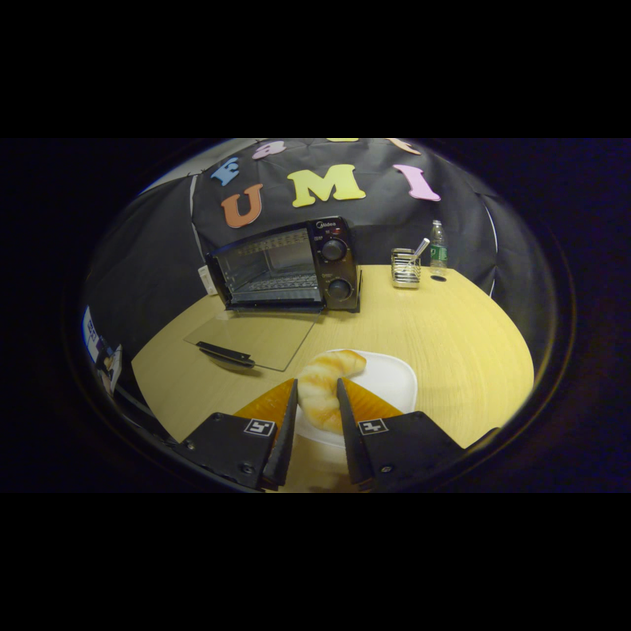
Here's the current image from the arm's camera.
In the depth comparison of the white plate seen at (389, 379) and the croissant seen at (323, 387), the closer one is the croissant.
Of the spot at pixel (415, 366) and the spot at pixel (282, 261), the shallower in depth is the spot at pixel (415, 366).
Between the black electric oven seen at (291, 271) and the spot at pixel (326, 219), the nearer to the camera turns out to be the spot at pixel (326, 219).
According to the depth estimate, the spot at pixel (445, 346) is 7 inches from the camera.
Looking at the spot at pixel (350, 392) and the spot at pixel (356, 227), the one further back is the spot at pixel (356, 227).
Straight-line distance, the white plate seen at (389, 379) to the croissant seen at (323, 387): 3 inches.
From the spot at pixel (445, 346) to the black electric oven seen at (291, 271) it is 18 inches.
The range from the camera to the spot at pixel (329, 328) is 11 inches.
